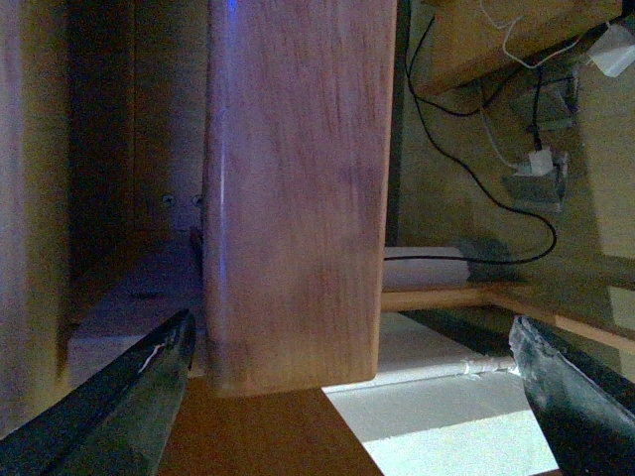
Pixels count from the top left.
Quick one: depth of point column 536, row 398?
0.090 metres.
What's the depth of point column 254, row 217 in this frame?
0.089 metres.
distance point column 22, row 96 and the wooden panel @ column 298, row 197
0.057 metres.
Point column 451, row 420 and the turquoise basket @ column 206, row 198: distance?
I don't see a turquoise basket.
